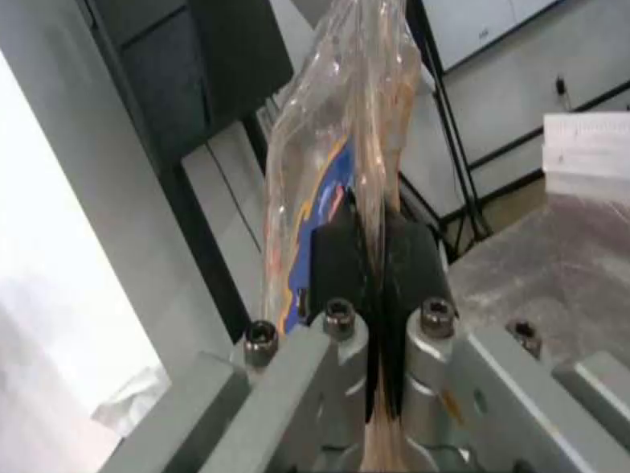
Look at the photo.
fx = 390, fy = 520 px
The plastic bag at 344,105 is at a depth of 14.2 cm.
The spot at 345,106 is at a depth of 14.1 cm.
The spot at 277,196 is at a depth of 16.5 cm.
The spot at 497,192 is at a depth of 295.9 cm.
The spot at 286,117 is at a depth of 16.2 cm.
